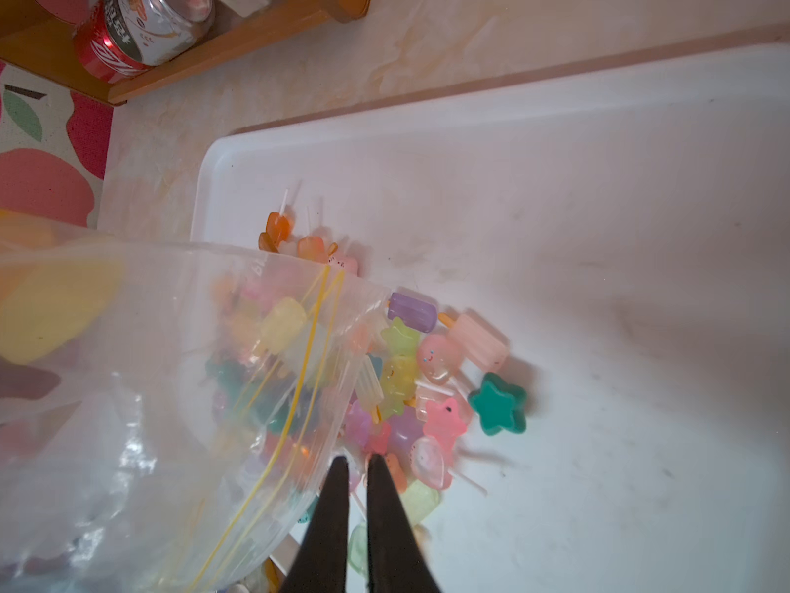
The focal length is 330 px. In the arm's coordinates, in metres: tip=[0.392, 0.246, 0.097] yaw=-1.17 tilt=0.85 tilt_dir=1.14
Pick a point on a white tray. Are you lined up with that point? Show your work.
White tray: pixel (603, 206)
Going straight down, the gripper lands at: (455, 421)
Gap right in the picture ≈ 0.061 m
Gap up in the picture ≈ 0.084 m
Picture right, in the arm's axes = (cos(yaw), sin(yaw)) = (cos(-1.17), sin(-1.17)) = (0.390, -0.921)
Picture up, in the arm's axes = (-sin(yaw), cos(yaw)) = (0.921, 0.390)
Move = gap right * picture right + gap up * picture up = 0.061 * (0.390, -0.921) + 0.084 * (0.921, 0.390) = (0.101, -0.023) m
Goal = tip + move = (0.392, 0.246) + (0.101, -0.023) = (0.493, 0.223) m
Distance to move = sqrt(0.101^2 + (-0.023)^2) = 0.104 m
Lined up (within 0.02 m)? 0.104 >= 0.02, so no
